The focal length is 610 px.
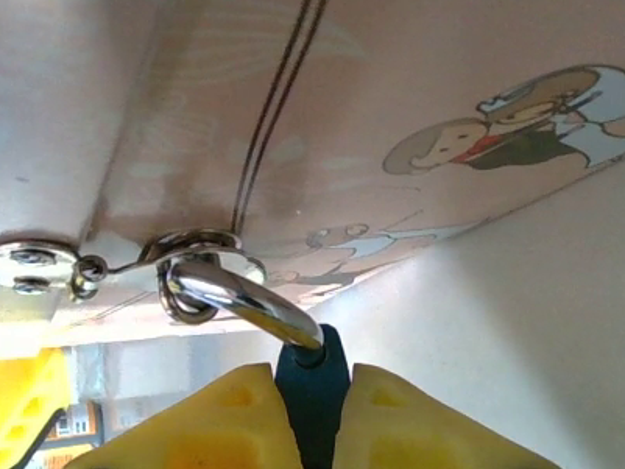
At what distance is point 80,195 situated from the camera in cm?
6.4

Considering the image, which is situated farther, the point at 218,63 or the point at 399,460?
the point at 399,460

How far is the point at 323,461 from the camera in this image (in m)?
0.086

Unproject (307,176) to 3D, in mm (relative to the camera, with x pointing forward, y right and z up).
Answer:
(70, -1, 7)

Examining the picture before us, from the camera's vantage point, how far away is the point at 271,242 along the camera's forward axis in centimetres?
9.3

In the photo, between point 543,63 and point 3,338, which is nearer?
point 543,63

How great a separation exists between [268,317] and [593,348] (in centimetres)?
4.8

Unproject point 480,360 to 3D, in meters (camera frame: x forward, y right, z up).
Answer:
(0.114, 0.031, -0.023)

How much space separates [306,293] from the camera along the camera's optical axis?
0.477 ft

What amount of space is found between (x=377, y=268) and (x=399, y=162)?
6.6cm

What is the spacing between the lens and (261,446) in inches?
2.89

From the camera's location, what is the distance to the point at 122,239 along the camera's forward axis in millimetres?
79

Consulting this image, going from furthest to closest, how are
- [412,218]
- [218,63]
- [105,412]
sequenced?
[105,412] > [412,218] > [218,63]

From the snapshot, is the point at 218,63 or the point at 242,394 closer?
the point at 218,63

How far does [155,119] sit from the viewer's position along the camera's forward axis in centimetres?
5.1

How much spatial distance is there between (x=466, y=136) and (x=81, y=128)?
4.0 cm

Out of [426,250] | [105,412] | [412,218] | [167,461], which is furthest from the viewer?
[105,412]

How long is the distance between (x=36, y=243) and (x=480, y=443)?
0.059 meters

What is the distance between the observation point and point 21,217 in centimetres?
6.6

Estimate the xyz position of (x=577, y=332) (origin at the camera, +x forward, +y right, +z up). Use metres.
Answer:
(0.095, 0.040, -0.015)

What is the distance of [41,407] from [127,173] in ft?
0.615

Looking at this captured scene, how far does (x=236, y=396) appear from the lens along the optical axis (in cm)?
8.6

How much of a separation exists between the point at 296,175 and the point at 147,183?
0.016 m
